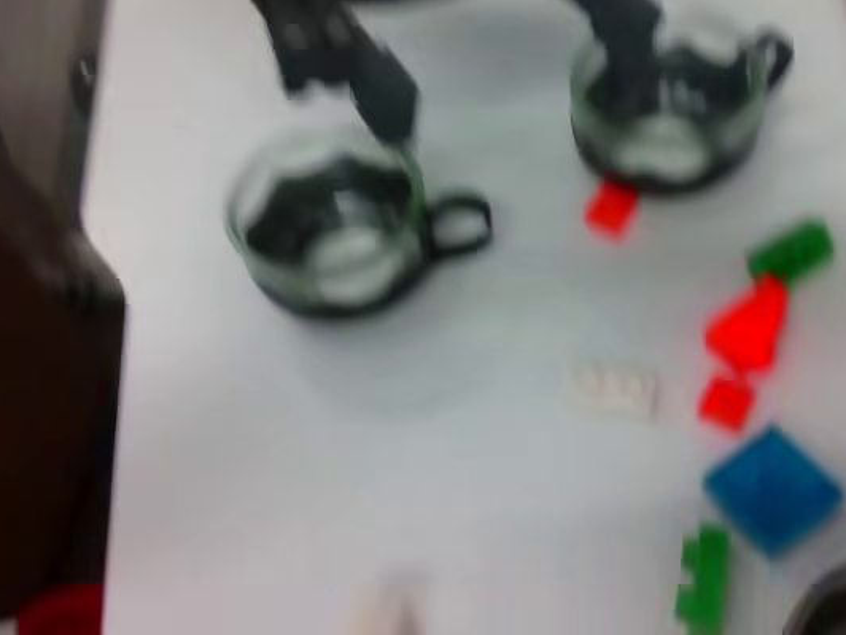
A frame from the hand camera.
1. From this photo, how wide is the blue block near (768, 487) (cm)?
3.3 cm.
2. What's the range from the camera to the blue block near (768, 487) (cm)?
31.4 cm.
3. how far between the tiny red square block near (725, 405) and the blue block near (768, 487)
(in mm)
33 mm.
